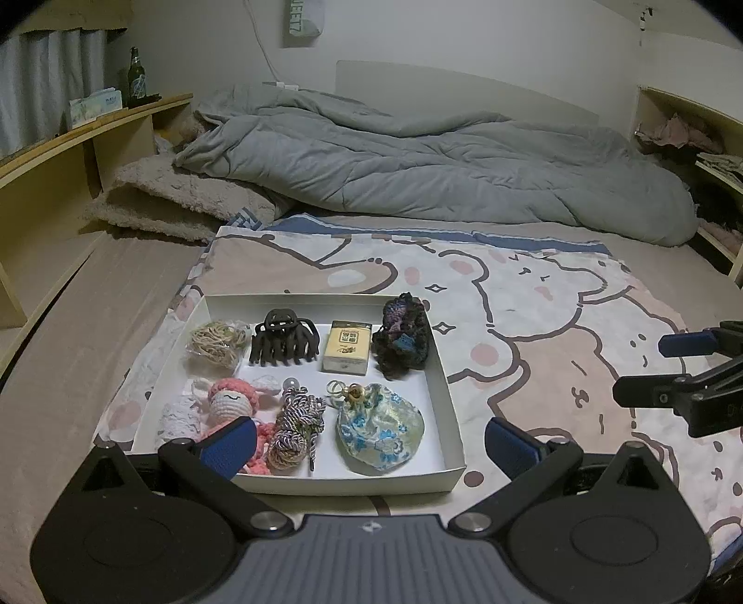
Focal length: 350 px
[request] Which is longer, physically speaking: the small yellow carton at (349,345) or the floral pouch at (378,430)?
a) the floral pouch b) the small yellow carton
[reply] a
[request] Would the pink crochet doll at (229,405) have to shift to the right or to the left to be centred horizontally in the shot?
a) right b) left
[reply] a
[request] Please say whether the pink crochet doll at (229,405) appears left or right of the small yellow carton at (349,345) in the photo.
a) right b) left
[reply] b
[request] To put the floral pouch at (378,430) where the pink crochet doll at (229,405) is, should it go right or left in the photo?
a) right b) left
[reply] b
